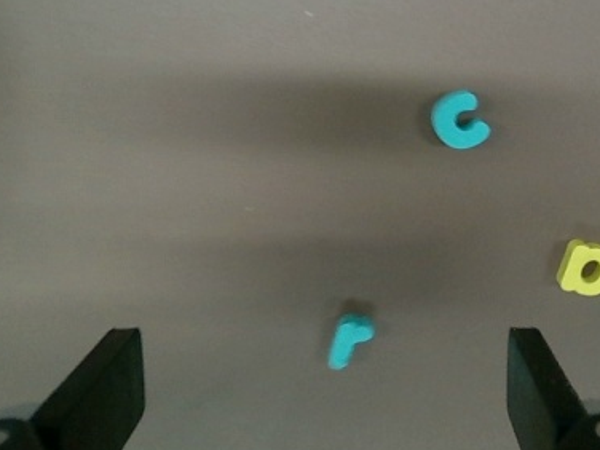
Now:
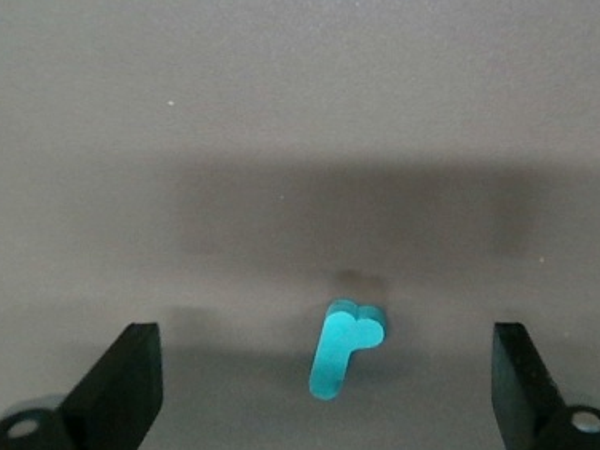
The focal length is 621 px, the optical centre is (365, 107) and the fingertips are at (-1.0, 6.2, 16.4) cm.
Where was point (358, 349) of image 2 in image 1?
[358, 342]
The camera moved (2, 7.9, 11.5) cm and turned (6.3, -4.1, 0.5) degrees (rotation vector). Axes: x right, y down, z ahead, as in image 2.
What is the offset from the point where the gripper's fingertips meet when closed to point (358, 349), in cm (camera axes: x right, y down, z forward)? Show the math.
Match in image 1: (358, 342)
Lens distortion: small
With the camera's turn undone = (358, 342) rotated by (-6.3, 4.1, -0.5) degrees = (406, 424)
Disparity in y = 424 - 349 = 75 px
Pixels from centre = 424 - 107 = 317 px
Depth = (focal length · move down - pixels from centre · move ahead) / disparity = (621 · 7.9 - 317 · 11.5) / 75 = (4905.9 - 3645.5) / 75 = 1260.4 / 75 = 16.8 cm
Right of the camera = (x - centre x) · depth / focal length = (358 - 365) · 16.8 / 621 = -0.2 cm
Down from the camera = (y - centre y) · depth / focal length = (349 - 107) · 16.8 / 621 = 6.5 cm
Offset = (right, down, depth) - fingertips = (-0.2, 6.5, 16.8) - (-1.0, 6.2, 16.4) = (0.8, 0.3, 0.4) cm
Between the fingers? yes
